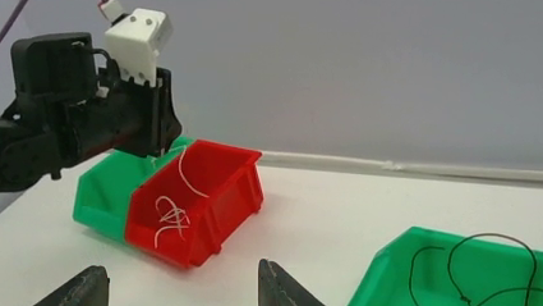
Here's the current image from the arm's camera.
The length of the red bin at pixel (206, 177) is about 188 millimeters.
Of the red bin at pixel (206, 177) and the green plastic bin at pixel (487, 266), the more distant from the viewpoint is the red bin.
